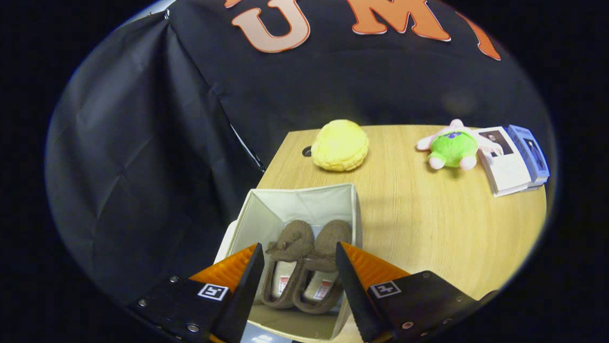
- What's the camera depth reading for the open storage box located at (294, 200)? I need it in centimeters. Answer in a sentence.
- In camera coordinates, the open storage box located at (294, 200) has a depth of 29 cm.
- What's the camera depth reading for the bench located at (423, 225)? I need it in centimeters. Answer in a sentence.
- In camera coordinates, the bench located at (423, 225) has a depth of 30 cm.
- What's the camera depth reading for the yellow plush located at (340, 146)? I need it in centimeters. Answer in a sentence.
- In camera coordinates, the yellow plush located at (340, 146) has a depth of 43 cm.
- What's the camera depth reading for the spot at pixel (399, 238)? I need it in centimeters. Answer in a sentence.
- In camera coordinates, the spot at pixel (399, 238) has a depth of 31 cm.
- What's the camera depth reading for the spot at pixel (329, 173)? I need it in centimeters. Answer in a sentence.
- In camera coordinates, the spot at pixel (329, 173) has a depth of 50 cm.
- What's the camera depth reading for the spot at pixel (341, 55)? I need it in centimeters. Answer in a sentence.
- In camera coordinates, the spot at pixel (341, 55) has a depth of 47 cm.
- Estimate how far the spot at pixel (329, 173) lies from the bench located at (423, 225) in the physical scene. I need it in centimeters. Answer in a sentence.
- Measured point to point, the bench located at (423, 225) and the spot at pixel (329, 173) are 30 cm apart.
